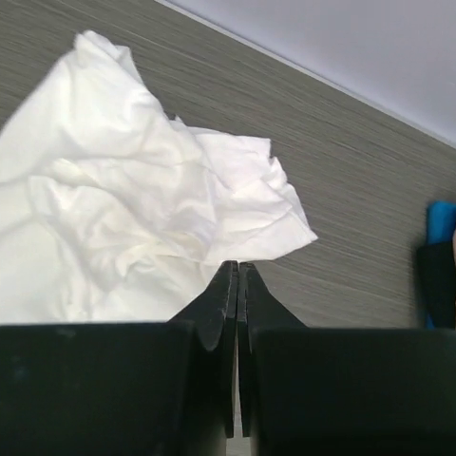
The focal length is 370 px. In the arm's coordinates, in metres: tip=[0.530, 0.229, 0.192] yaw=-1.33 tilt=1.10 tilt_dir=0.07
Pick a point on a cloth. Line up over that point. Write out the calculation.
Cloth: at (102, 211)
Spot straight below the gripper: (175, 286)
Error right in the picture ≈ -0.060 m
Error up in the picture ≈ 0.056 m
Picture right, in the arm's axes = (cos(yaw), sin(yaw)) = (cos(-1.33), sin(-1.33)) = (0.238, -0.971)
Picture up, in the arm's axes = (-sin(yaw), cos(yaw)) = (0.971, 0.238)
Move = error right × picture right + error up × picture up = -0.060 × (0.238, -0.971) + 0.056 × (0.971, 0.238) = (0.040, 0.072) m
Goal = tip + move = (0.530, 0.229) + (0.040, 0.072) = (0.570, 0.301) m
Distance to move = √(0.040² + 0.072²) = 0.082 m
Lined up before moving (within 0.02 m)? 0.082 ≥ 0.02, so no
